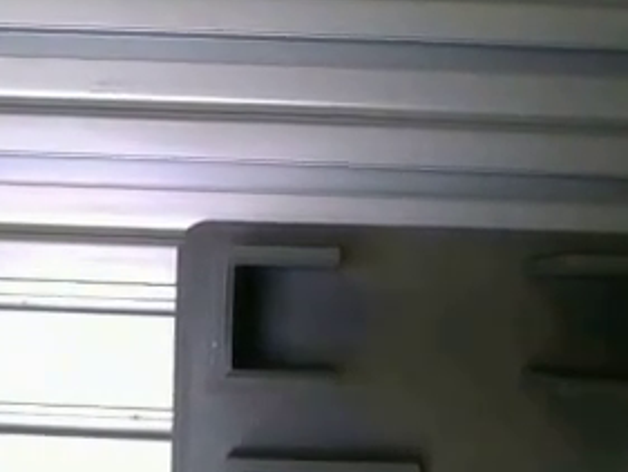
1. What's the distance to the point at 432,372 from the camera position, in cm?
The point at 432,372 sits about 27.2 cm away.
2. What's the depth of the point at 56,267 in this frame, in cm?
Close to 27.6 cm.
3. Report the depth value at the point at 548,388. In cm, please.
27.1 cm.
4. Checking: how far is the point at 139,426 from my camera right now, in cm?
27.4 cm from the camera.
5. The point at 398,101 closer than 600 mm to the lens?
Yep
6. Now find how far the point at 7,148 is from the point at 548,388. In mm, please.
Around 184 mm, point to point.
